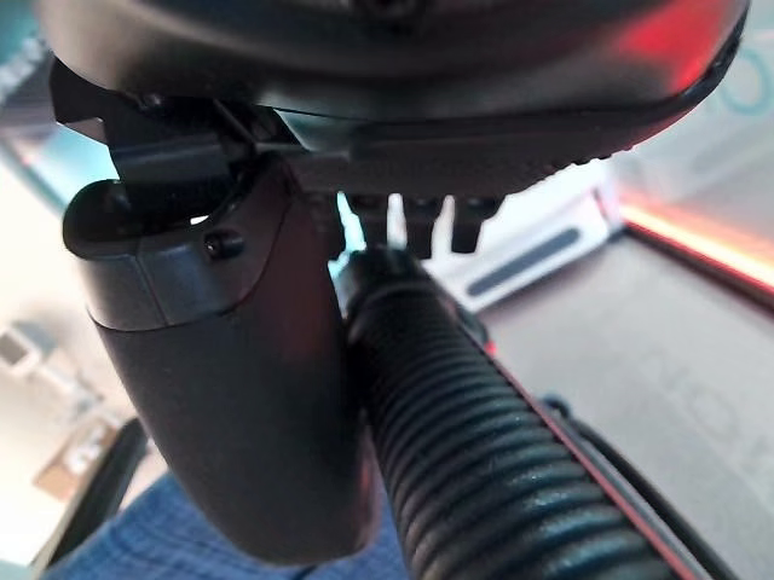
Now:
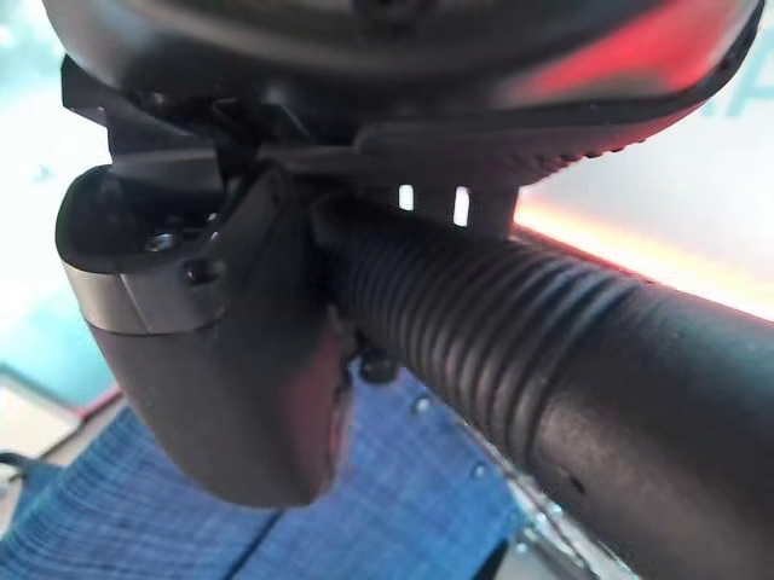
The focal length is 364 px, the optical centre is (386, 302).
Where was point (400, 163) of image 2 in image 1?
on the gripper
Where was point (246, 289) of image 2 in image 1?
moved
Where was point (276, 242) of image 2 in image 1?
moved
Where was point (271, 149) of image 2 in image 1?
on the gripper
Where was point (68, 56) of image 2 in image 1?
on the gripper
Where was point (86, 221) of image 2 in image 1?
on the gripper
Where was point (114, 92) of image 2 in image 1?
on the gripper
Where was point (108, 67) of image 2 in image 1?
on the gripper
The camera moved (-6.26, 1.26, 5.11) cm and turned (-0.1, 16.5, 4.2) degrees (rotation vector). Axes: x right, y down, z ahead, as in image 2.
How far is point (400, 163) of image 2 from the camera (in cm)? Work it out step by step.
Same point in image 1: it moves with the camera, so can't triangulate
Depth by eye ≈ 6.8 cm
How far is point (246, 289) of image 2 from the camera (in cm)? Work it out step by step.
Same point in image 1: it moved, so can't triangulate
Depth by eye ≈ 6.0 cm
